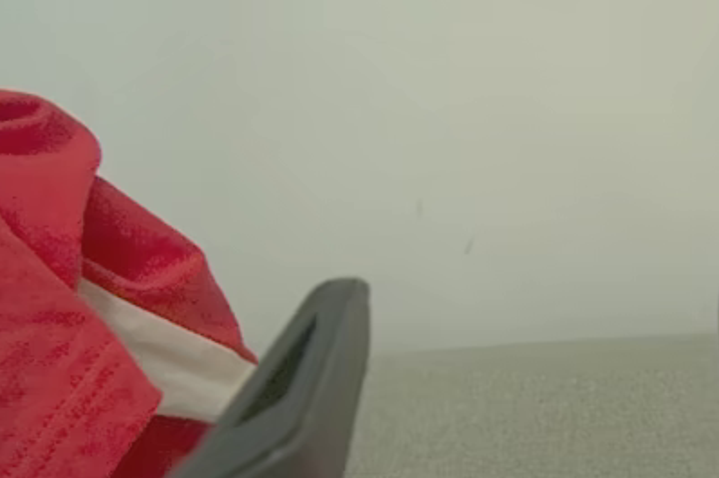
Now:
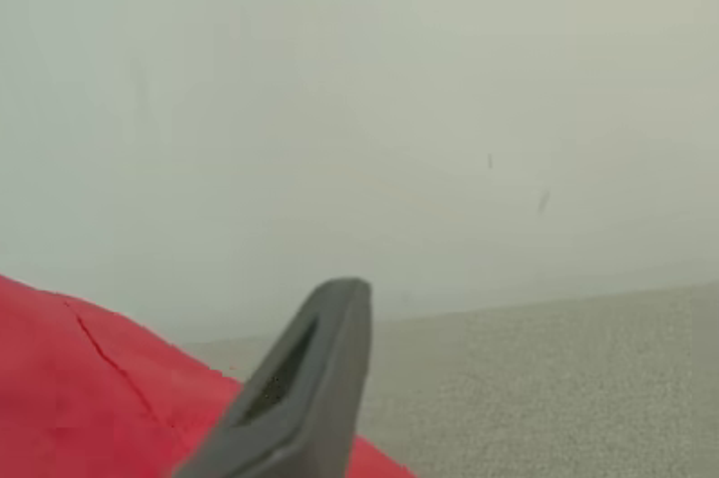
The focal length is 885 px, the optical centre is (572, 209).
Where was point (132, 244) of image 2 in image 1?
hidden
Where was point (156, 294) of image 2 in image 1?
hidden
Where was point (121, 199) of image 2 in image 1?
hidden
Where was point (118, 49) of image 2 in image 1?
[60, 81]
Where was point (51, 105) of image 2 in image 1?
out of view
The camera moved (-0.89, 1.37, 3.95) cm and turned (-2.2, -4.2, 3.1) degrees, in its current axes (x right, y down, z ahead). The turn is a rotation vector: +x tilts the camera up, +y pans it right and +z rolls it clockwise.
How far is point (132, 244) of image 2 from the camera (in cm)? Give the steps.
Match in image 1: hidden, so can't triangulate
Estimated depth ≈ 66.2 cm
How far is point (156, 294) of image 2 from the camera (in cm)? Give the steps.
Match in image 1: hidden, so can't triangulate
Estimated depth ≈ 67.9 cm
